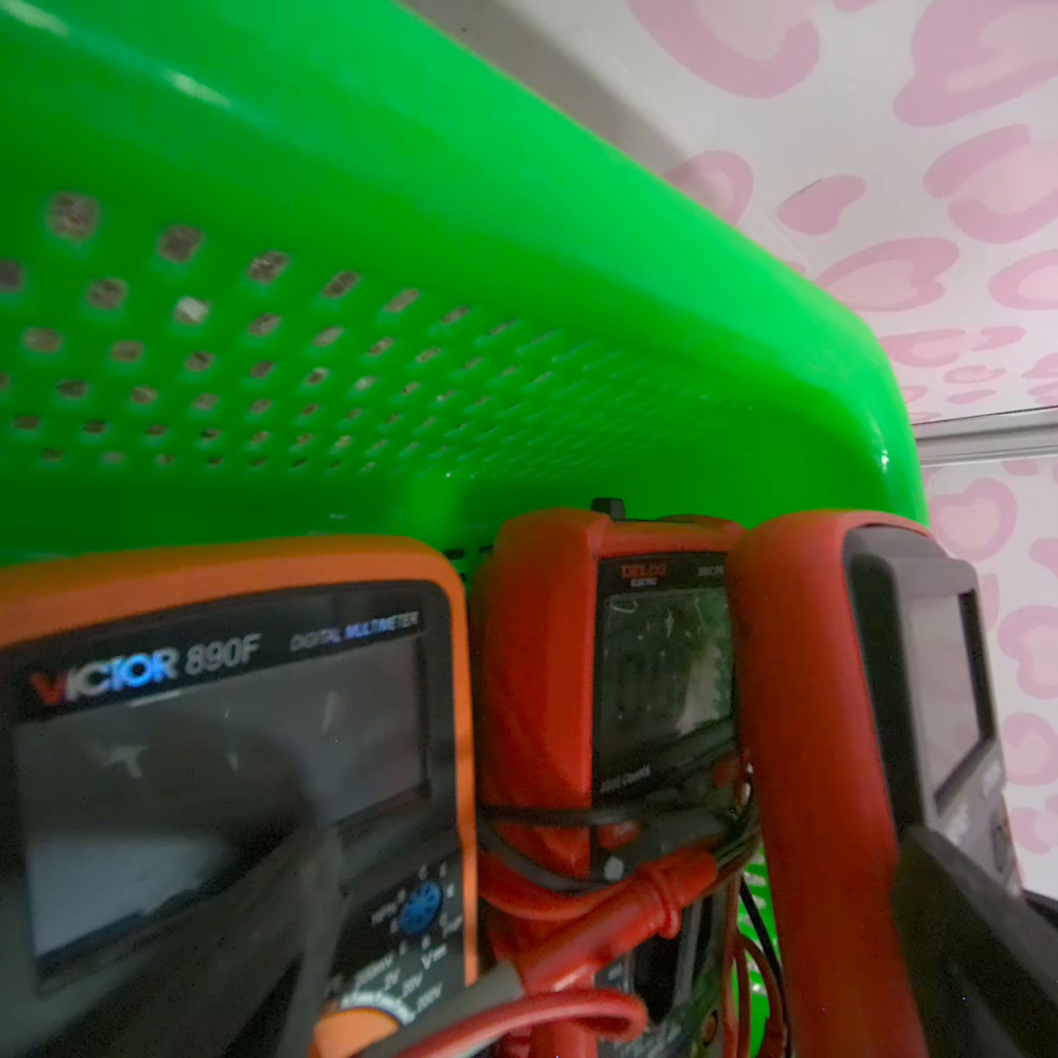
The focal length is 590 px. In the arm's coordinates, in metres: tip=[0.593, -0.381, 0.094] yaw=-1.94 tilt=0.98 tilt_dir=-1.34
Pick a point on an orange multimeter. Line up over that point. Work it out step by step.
Orange multimeter: pixel (270, 813)
Where the gripper would land: (475, 801)
Gap right in the picture ≈ -0.037 m
Gap up in the picture ≈ 0.010 m, after correcting for the viewing angle (in raw pixels, the point is below the landing spot)
Picture right, in the arm's axes = (cos(yaw), sin(yaw)) = (cos(-1.94), sin(-1.94)) = (-0.361, -0.933)
Picture up, in the arm's axes = (-sin(yaw), cos(yaw)) = (0.933, -0.361)
Move = gap right · picture right + gap up · picture up = -0.037 · (-0.361, -0.933) + 0.010 · (0.933, -0.361) = (0.023, 0.031) m
Goal = tip + move = (0.593, -0.381) + (0.023, 0.031) = (0.616, -0.350) m
Length of the move = √(0.023² + 0.031²) = 0.039 m
Lined up already (within 0.02 m)? 0.039 ≥ 0.02, so no
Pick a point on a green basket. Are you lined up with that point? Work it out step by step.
Green basket: pixel (87, 288)
Where the gripper would land: (475, 801)
Gap right in the picture ≈ -0.061 m
Gap up in the picture ≈ 0.076 m
Picture right, in the arm's axes = (cos(yaw), sin(yaw)) = (cos(-1.94), sin(-1.94)) = (-0.361, -0.933)
Picture up, in the arm's axes = (-sin(yaw), cos(yaw)) = (0.933, -0.361)
Move = gap right · picture right + gap up · picture up = -0.061 · (-0.361, -0.933) + 0.076 · (0.933, -0.361) = (0.093, 0.029) m
Goal = tip + move = (0.593, -0.381) + (0.093, 0.029) = (0.686, -0.352) m
Length of the move = √(0.093² + 0.029²) = 0.097 m
Lined up (within 0.02 m)? 0.097 ≥ 0.02, so no
